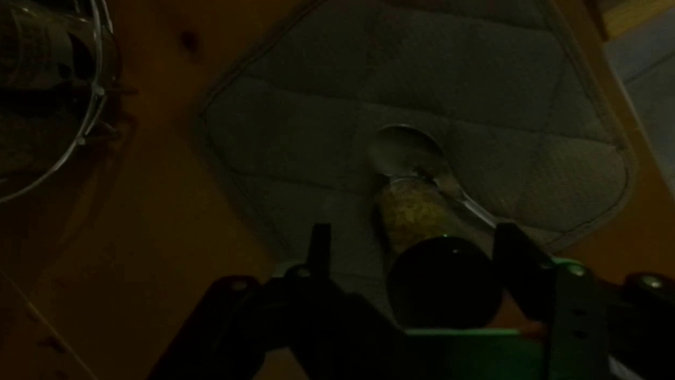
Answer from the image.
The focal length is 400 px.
What depth does the camera see the metal spoon at? Give it in mm. A rough figure will do. If something is missing from the image, reply "can't see it".
237 mm
Range to the brown wooden counter at (178, 233)? Give it in mm. A rough figure will do. If something is missing from the image, reply "can't see it".
268 mm
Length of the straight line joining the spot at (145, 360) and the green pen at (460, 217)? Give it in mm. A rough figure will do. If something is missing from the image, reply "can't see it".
can't see it
